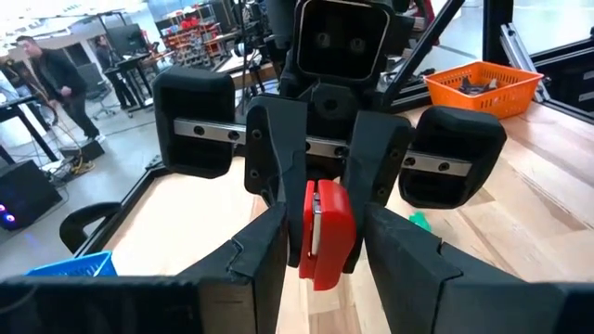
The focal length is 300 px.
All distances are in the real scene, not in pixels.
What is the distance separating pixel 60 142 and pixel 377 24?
4419mm

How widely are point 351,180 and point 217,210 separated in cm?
38.0

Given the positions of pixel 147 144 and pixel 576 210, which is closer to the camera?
pixel 576 210

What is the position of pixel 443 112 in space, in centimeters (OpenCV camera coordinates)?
(7.7, -3.1, 15.9)

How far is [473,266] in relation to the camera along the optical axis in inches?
2.46

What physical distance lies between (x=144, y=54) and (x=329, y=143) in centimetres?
470.6

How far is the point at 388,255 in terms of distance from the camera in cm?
8.3

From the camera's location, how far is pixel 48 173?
318.3 centimetres

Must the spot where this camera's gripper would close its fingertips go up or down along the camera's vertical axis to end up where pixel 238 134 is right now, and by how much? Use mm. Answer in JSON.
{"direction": "up", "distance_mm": 40}

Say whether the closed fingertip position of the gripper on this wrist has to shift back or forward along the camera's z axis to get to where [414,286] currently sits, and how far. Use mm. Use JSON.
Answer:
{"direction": "back", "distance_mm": 40}

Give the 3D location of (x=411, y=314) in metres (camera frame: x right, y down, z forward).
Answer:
(0.027, 0.035, 0.071)

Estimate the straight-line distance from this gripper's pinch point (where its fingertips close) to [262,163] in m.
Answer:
0.066

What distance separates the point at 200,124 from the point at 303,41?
0.240ft

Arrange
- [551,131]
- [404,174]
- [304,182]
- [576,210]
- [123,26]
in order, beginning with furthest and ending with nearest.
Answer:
1. [123,26]
2. [551,131]
3. [576,210]
4. [404,174]
5. [304,182]

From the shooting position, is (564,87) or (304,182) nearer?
(304,182)

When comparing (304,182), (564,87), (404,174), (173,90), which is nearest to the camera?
(304,182)

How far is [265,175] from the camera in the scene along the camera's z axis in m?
0.167

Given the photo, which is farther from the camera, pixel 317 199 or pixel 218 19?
pixel 218 19

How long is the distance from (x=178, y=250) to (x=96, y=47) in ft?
15.167

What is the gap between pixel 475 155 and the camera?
167 mm

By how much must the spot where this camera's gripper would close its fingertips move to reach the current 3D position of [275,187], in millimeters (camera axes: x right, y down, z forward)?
(-23, -10, 51)

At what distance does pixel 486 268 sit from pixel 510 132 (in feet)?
1.561

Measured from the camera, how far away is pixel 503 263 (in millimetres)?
267

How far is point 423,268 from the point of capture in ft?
0.212

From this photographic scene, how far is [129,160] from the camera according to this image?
321.2cm

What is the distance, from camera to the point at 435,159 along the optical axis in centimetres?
16.9

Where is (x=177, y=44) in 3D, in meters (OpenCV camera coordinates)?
(-1.670, -1.730, 4.126)
